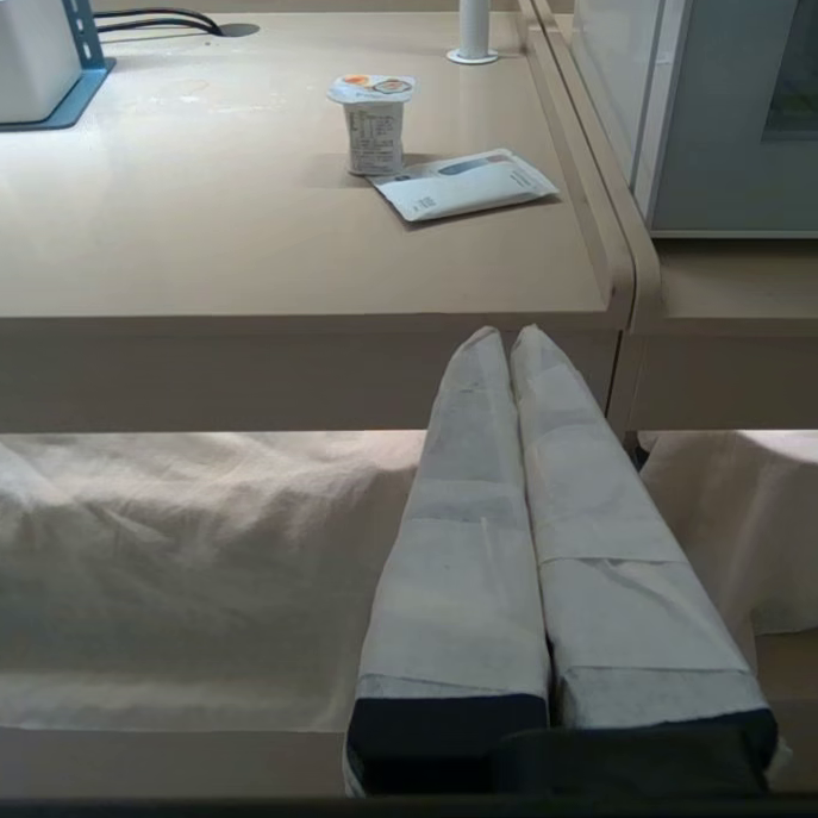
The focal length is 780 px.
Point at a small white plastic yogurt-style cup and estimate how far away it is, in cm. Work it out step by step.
Position in the image: (374, 95)
Endpoints: (367, 173), (372, 75)
Size in pixels = sqrt((372 - 367)^2 + (173 - 75)^2) = 98 px
True size: about 7.4 cm
Depth = focal length * true size / size in pixels = 780 * 7.4 / 98 = 58.9 cm
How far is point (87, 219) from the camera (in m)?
0.555
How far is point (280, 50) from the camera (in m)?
0.864
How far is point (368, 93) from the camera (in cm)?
57.9
